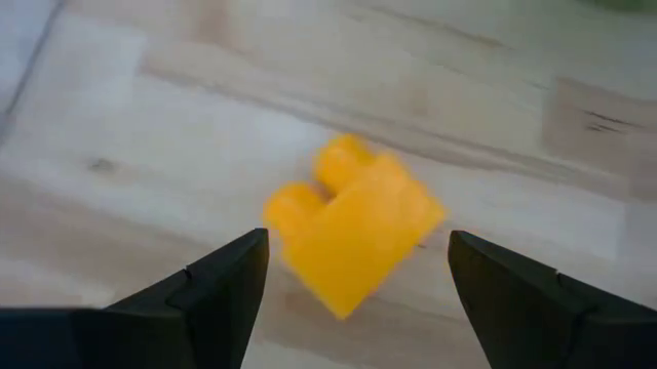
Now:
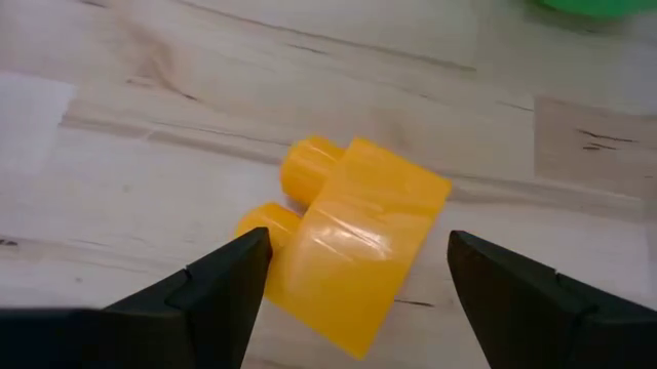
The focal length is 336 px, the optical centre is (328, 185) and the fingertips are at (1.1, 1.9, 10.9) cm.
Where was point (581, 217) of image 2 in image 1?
[571, 190]
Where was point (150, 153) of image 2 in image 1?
[208, 102]
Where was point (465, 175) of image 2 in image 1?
[473, 144]
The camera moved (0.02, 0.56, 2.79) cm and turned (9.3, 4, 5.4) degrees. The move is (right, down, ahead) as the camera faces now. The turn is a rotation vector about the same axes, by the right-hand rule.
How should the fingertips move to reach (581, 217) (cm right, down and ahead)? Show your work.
Same point in image 1: (571, 190)
Lens distortion: small
Without the rotation = (571, 190) rotated by (-9.3, -4, -5.4) degrees = (541, 222)
Parallax in x = 541 - 581 = -40 px
Pixels from centre = 541 - 328 = 213 px
Depth = (focal length * move right - pixels from centre * move ahead) / parallax = (336 * 0.02 - 213 * 2.79) / (-40) = (6.72 - 594.27) / (-40) = -587.55 / (-40) = 14.7 cm
Right of the camera ~ 11.2 cm
Down from the camera ~ 1.5 cm
From the fingertips = (right, down, depth) - fingertips = (11.2, 1.5, 14.7) - (1.1, 1.9, 10.9) = (10.1, -0.4, 3.8) cm
Is that point where the fingertips would close? no
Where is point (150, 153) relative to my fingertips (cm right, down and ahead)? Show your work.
Same point in image 1: (208, 102)
Lens distortion: small
Without the rotation = (208, 102) rotated by (-9.3, -4, -5.4) degrees = (179, 169)
Parallax in x = 179 - 150 = 29 px
Pixels from centre = 179 - 328 = -149 px
Depth = (focal length * move right - pixels from centre * move ahead) / parallax = (336 * 0.02 - (-149) * 2.79) / 29 = (6.72 - (-415.71)) / 29 = 422.43 / 29 = 14.6 cm
Right of the camera = (x - centre x) * depth / focal length = (150 - 328) * 14.6 / 336 = -7.7 cm
Down from the camera = (y - centre y) * depth / focal length = (153 - 185) * 14.6 / 336 = -1.4 cm
From the fingertips = (right, down, depth) - fingertips = (-7.7, -1.4, 14.6) - (1.1, 1.9, 10.9) = (-8.8, -3.3, 3.7) cm
Is that point where the fingertips would close? no
